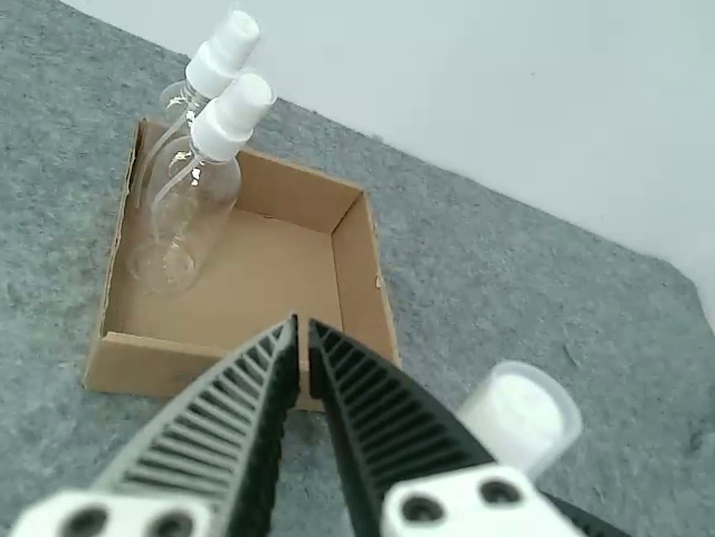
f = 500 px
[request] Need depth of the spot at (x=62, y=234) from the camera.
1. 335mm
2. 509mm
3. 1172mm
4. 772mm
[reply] 1. 335mm
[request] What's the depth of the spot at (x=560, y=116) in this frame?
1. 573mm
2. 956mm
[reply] 1. 573mm
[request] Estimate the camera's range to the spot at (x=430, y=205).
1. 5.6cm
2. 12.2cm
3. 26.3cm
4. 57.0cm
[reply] 4. 57.0cm
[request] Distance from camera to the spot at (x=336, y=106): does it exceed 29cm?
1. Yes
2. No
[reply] 1. Yes
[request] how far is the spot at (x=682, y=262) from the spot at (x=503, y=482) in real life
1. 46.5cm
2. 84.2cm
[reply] 2. 84.2cm
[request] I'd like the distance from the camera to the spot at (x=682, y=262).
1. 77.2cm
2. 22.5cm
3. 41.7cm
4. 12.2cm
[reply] 1. 77.2cm
